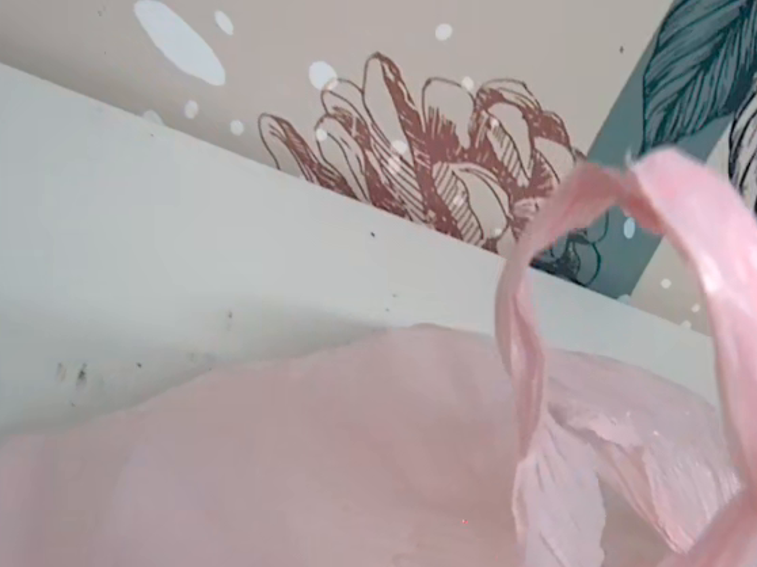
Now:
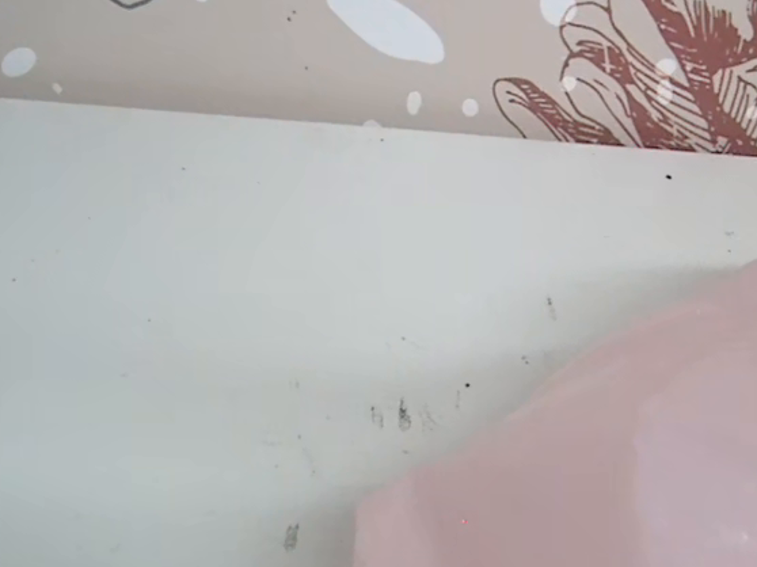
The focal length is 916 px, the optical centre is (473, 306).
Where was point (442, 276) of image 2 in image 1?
[157, 271]
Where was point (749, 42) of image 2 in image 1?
[465, 150]
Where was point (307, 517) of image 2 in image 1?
out of view
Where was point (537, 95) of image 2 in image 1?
[294, 136]
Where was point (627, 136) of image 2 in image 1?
[358, 189]
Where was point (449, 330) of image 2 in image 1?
[144, 317]
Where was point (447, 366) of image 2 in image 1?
[131, 346]
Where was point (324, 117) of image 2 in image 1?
[113, 96]
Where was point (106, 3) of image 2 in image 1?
out of view
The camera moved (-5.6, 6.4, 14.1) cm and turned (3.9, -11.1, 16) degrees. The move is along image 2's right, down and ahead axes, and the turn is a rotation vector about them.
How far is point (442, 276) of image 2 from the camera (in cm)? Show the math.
In image 1: (157, 271)
Lens distortion: small
Corrected for the turn = (157, 271) rotated by (-3.9, 11.1, -16) degrees = (354, 394)
Disparity in y = 394 − 276 = 118 px
Pixels from centre = 394 − 306 = 88 px
Depth = (focal length × move down − pixels from centre × move ahead) / disparity = (916 × 6.4 − 88 × 14.1) / 118 = (5862.4 − 1240.8) / 118 = 4621.6 / 118 = 39.2 cm
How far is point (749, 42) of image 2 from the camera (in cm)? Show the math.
In image 1: (465, 150)
Lens distortion: small, but non-square pixels can throw off triangulation
Estimated depth ≈ 50.3 cm
